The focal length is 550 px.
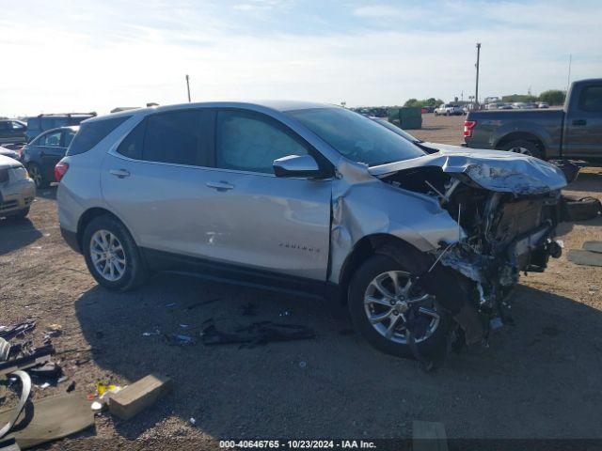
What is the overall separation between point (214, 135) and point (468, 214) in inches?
91.7

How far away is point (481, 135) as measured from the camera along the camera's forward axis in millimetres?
11672

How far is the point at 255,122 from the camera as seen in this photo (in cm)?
473

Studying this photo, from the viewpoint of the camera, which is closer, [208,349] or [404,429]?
[404,429]

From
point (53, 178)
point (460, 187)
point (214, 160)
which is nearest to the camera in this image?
point (460, 187)

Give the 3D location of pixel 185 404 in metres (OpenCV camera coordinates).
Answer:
(-0.77, 1.20, 3.67)

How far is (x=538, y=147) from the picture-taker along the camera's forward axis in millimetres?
11430

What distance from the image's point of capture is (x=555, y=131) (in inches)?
437

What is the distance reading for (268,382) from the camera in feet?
12.8

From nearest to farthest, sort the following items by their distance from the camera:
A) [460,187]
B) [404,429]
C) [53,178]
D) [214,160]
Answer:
[404,429], [460,187], [214,160], [53,178]

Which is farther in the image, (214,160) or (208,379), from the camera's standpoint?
(214,160)

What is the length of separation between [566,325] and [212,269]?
308 centimetres

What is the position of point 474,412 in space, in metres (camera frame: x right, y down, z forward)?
(1.09, 1.17, 3.43)

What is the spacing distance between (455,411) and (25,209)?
865cm

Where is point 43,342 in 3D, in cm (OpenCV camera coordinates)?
(-222, 101, 473)

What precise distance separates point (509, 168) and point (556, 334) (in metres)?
1.47

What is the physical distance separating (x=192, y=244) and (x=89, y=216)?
1.49 meters

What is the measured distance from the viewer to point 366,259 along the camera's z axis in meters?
4.15

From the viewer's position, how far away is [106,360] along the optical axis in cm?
434

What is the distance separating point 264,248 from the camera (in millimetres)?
4590

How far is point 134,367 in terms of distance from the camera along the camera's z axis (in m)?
4.18

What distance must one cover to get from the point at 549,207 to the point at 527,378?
1.82 m

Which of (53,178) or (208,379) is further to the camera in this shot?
(53,178)
